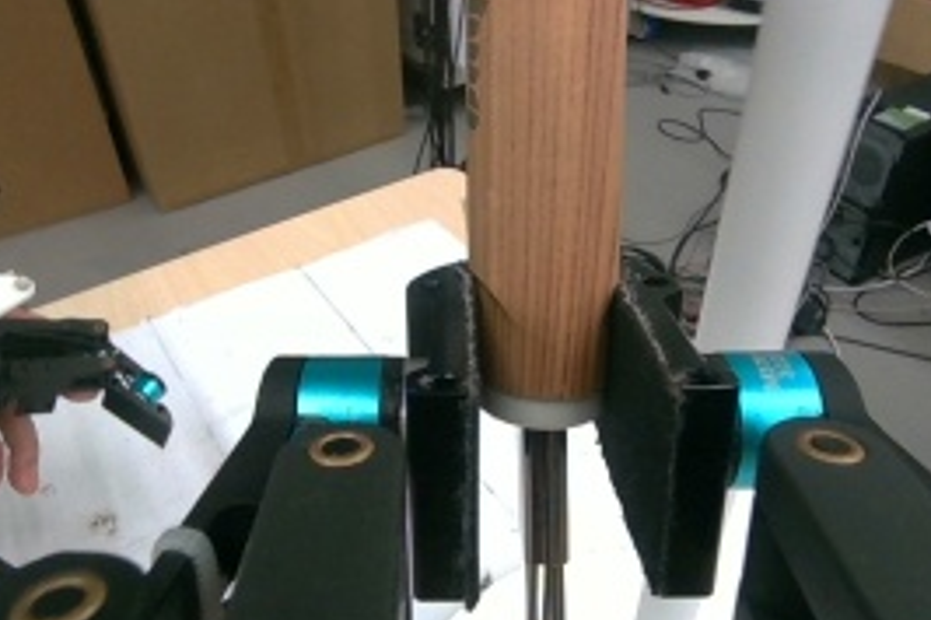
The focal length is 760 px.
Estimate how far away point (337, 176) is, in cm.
215.5
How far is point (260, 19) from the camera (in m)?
1.883
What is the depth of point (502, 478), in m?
0.472
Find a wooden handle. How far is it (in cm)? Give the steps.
Pixel: (533, 117)
Endpoints: (470, 154), (621, 154)
Span in the image = 621 - 470 = 151 px
True span: about 1.8 cm
Depth = focal length * true span / span in the image = 760 * 1.8 / 151 = 9.1 cm
